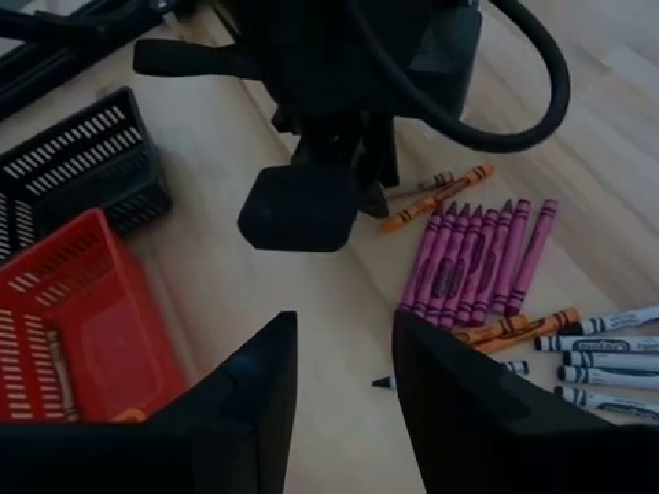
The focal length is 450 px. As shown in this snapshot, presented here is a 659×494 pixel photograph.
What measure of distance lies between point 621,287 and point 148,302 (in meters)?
0.311

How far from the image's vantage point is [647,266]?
280mm

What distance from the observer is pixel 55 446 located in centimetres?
3.4

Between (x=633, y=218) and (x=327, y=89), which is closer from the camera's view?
(x=327, y=89)

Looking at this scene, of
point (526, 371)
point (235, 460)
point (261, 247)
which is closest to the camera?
point (235, 460)

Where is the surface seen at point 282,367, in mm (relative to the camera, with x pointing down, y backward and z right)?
(21, -77, -8)

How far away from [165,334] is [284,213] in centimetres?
16.0

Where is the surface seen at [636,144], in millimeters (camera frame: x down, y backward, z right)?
(-69, -314, 207)

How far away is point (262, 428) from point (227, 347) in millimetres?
261

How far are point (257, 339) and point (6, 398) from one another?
0.281 meters

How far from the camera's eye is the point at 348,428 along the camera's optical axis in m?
0.275

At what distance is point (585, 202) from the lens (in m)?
0.304

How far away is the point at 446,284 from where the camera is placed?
293mm

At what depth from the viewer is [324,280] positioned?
0.318m

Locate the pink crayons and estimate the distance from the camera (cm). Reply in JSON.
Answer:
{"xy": [475, 257], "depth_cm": 29.8}

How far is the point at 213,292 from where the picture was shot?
331 millimetres

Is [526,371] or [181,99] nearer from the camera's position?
[526,371]

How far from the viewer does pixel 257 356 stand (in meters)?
0.079
